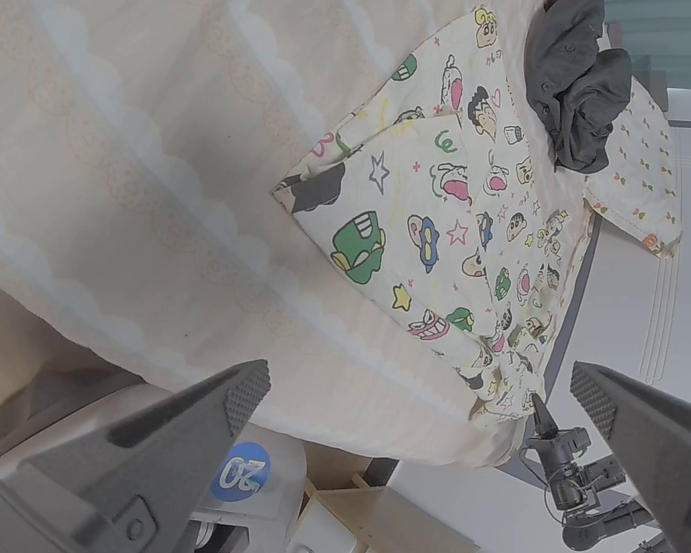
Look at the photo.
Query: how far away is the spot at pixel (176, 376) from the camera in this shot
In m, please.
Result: 0.184
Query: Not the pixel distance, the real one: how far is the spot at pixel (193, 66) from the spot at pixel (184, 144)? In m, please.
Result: 0.037
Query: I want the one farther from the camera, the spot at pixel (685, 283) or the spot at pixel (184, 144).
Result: spot at pixel (685, 283)
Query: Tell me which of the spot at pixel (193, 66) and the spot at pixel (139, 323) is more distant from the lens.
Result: spot at pixel (139, 323)
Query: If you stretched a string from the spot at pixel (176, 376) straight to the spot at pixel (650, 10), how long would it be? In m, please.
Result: 1.833
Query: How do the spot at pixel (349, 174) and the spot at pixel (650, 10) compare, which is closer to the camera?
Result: spot at pixel (349, 174)
